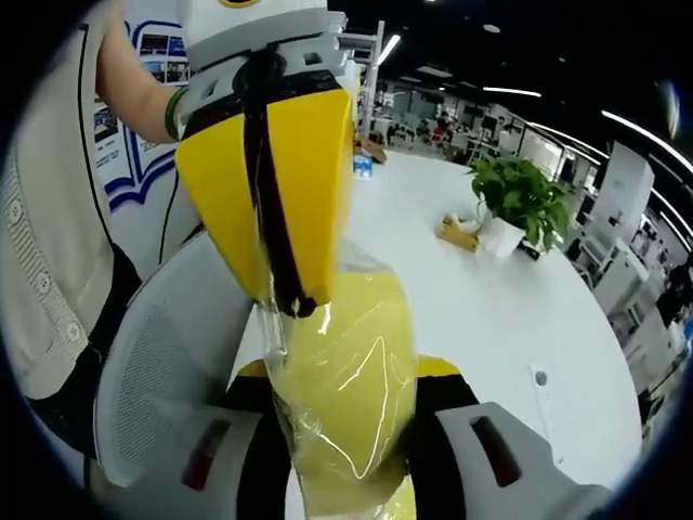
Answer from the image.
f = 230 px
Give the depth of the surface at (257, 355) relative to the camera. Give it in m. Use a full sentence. The camera sees the surface at (257, 355) at a depth of 0.336 m.
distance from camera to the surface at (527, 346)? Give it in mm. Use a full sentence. Seen from the camera, the surface at (527, 346) lies at a depth of 370 mm.
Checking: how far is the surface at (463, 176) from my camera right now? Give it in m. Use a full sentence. The distance from the camera to the surface at (463, 176) is 1.356 m.
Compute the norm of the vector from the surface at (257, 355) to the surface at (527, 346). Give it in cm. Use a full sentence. From the surface at (257, 355) to the surface at (527, 346) it is 56.5 cm.
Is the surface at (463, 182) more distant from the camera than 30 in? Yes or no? Yes
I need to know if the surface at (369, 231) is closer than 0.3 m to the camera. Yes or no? No
